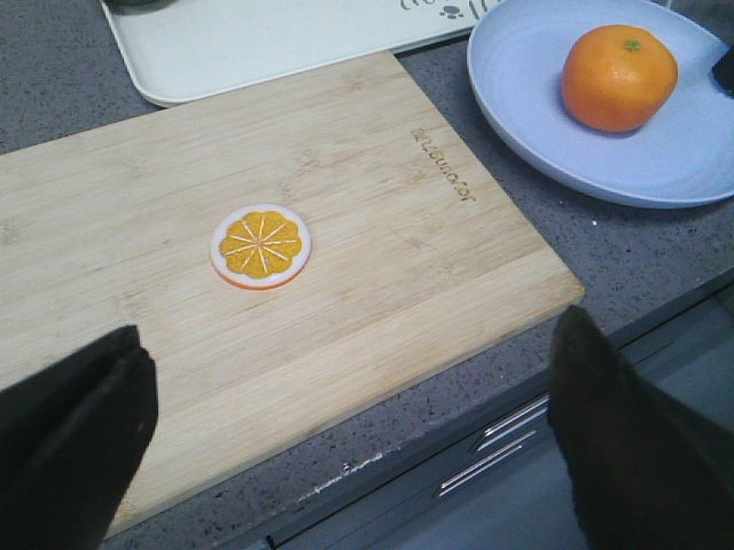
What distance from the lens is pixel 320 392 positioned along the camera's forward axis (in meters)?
0.281

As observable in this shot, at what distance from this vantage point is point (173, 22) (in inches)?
18.06

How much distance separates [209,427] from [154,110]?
239mm

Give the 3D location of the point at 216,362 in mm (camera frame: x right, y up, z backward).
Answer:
(-77, -57, -285)

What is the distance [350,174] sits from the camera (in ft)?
1.189

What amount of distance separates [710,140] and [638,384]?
0.405 meters

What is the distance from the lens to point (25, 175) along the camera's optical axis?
341mm

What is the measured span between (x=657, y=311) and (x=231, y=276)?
25.0 cm

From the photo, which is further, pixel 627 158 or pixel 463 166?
pixel 627 158

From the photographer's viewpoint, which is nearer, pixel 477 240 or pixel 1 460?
pixel 1 460

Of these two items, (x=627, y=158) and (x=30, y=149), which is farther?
(x=627, y=158)

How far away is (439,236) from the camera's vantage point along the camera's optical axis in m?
0.338

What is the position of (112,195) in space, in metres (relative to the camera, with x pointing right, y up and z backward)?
(-0.152, 0.032, -0.338)

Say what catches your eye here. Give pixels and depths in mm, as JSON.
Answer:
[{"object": "orange slice", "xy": [260, 245], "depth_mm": 322}, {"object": "cutting board", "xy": [379, 229], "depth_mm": 339}]

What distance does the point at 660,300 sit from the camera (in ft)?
1.100

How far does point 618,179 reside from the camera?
0.388m

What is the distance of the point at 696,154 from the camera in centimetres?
40.6

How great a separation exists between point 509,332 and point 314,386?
11.0 cm
